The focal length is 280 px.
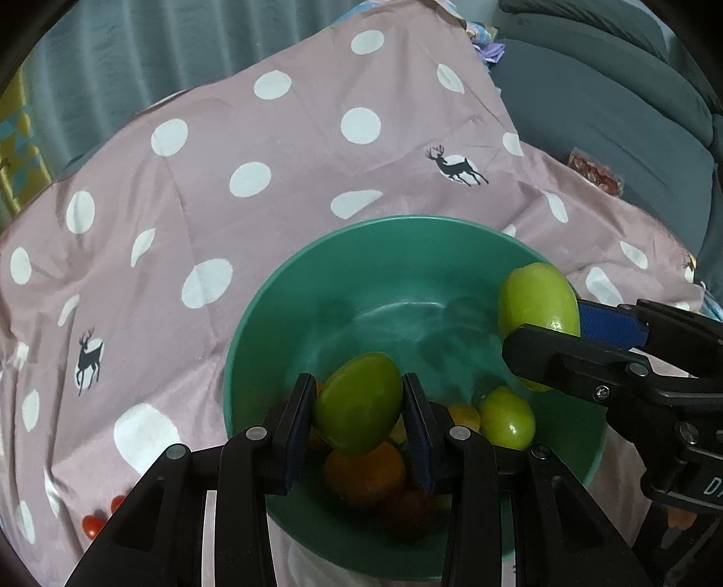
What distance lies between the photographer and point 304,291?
0.583 ft

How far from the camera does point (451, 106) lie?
1.197 feet

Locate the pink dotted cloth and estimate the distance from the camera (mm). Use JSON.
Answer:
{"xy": [270, 149], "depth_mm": 378}

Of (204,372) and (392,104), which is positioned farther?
(392,104)

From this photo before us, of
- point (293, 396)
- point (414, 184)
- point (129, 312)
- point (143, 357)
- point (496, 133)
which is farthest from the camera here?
point (496, 133)

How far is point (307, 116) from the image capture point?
0.38m

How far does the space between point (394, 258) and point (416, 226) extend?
2.9 cm

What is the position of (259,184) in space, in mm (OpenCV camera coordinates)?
(-150, -186, 368)

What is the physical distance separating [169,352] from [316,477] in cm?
18.6

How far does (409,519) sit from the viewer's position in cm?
10.6

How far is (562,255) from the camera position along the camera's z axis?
0.28 m

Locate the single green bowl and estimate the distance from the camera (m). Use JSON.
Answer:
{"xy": [316, 289], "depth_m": 0.185}

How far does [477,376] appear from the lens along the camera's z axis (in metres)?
0.19

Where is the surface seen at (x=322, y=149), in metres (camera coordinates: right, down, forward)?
(-0.059, -0.255, 0.393)

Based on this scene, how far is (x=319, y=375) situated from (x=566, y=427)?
0.17 metres

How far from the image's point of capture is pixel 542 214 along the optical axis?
0.31 metres

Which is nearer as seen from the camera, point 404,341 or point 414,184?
point 404,341

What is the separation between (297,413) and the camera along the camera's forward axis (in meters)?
0.09

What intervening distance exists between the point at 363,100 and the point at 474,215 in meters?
0.28

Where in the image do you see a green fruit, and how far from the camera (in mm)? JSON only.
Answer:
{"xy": [359, 401], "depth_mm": 97}
